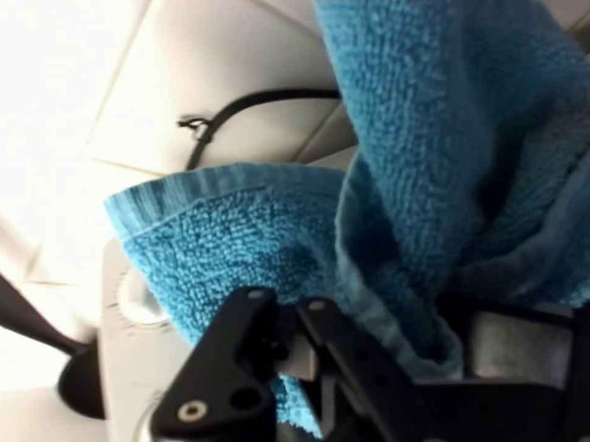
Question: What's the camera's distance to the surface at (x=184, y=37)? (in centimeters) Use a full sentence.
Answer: Along the camera's viewing axis, the surface at (x=184, y=37) is 20.6 centimeters out.

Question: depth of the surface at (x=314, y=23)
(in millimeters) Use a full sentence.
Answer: In camera coordinates, the surface at (x=314, y=23) has a depth of 219 millimeters.

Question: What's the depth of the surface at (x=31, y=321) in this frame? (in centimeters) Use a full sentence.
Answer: The distance from the camera to the surface at (x=31, y=321) is 27.9 centimeters.

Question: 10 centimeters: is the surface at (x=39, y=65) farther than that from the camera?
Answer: yes

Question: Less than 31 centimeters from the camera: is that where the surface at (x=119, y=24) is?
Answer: yes

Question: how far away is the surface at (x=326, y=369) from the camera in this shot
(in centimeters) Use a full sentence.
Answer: Measured from the camera, the surface at (x=326, y=369) is 10.0 centimeters away.

